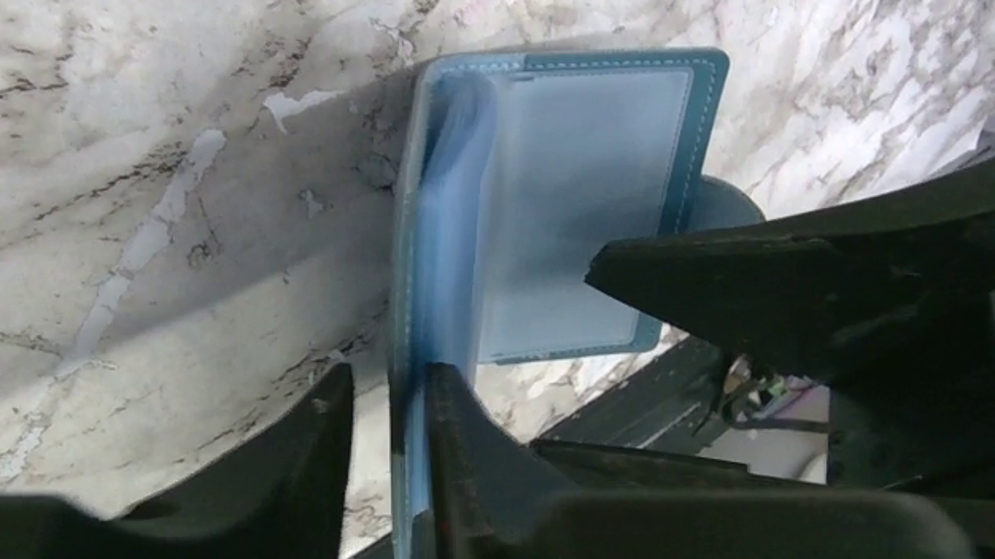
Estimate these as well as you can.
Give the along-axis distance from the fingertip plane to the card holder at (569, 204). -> 6.6 cm
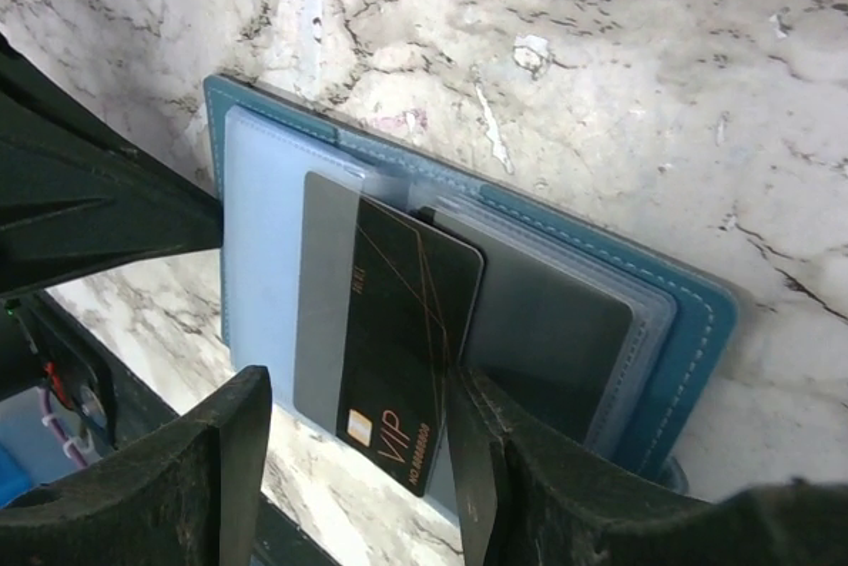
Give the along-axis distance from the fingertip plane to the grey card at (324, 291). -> 3.3 cm
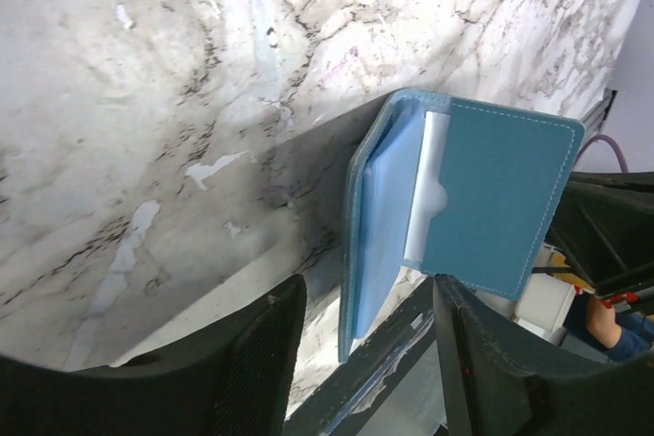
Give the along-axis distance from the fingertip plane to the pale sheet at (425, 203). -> 5.4 cm
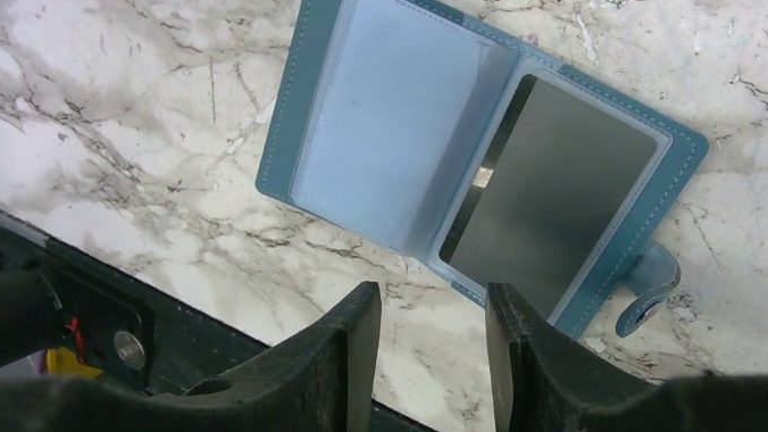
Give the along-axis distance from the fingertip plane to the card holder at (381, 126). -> 7.5 cm
